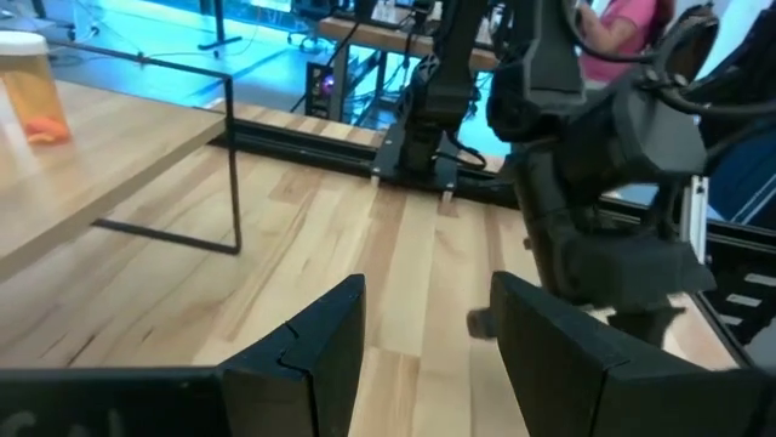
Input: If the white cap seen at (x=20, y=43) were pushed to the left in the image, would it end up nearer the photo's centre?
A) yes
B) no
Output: B
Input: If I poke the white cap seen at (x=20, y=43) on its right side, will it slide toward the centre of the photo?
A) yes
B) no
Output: B
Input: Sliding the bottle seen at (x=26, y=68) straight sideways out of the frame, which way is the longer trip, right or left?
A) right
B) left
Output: A
